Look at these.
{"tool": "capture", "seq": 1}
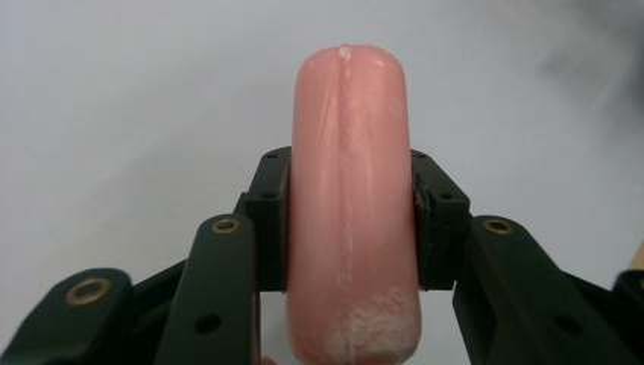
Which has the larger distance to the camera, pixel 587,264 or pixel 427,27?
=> pixel 427,27
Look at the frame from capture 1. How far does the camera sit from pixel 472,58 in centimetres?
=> 23.0
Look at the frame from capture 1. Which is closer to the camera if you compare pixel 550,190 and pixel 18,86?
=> pixel 18,86
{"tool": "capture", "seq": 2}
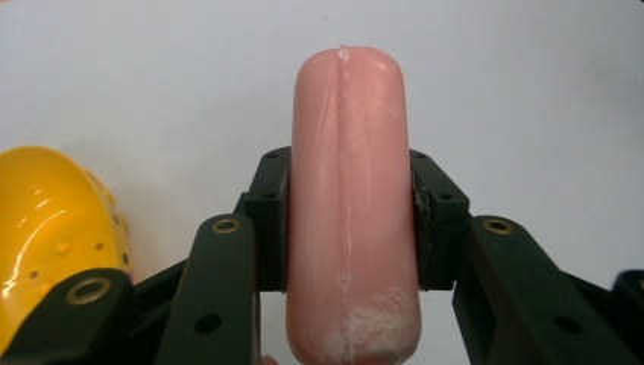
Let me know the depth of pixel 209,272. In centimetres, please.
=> 6.2
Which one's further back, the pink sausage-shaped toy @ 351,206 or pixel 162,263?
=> pixel 162,263
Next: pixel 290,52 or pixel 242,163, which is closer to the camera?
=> pixel 242,163
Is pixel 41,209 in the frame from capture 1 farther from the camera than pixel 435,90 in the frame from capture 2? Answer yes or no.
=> no
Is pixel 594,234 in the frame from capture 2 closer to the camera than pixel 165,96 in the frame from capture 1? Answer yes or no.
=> no
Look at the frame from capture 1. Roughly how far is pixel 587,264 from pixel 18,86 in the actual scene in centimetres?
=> 32.8
